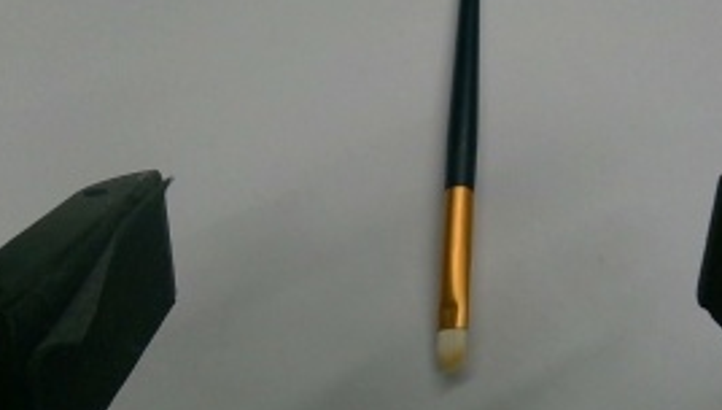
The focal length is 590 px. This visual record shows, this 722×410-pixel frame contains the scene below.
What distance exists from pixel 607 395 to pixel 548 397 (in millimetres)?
13

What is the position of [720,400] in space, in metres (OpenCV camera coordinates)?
(0.076, 0.041, 0.124)

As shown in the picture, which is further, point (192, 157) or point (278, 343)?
point (192, 157)

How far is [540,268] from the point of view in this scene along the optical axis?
0.14m

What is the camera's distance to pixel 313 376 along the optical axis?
0.13m

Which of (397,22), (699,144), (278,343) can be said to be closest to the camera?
(278,343)

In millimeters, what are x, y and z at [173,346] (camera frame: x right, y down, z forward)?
(-41, 31, 133)

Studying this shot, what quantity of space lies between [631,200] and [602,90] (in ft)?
0.12

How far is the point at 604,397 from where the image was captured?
4.91 inches

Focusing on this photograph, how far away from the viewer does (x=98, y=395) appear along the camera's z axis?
0.07 metres

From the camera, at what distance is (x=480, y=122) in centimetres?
16.0

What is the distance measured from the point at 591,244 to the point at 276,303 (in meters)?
0.08

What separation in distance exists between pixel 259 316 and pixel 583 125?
9.9cm

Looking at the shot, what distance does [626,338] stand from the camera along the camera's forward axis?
131 mm

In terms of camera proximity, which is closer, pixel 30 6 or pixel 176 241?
pixel 176 241

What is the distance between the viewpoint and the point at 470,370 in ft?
0.42

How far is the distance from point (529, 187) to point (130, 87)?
0.381ft

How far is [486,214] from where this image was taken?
147mm

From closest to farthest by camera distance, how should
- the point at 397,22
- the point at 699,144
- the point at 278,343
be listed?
the point at 278,343, the point at 699,144, the point at 397,22

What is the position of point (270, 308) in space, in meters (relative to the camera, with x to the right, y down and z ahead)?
(-0.021, 0.024, 0.137)

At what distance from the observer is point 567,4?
0.18m

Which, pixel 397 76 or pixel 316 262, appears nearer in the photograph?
pixel 316 262

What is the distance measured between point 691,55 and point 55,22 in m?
0.20
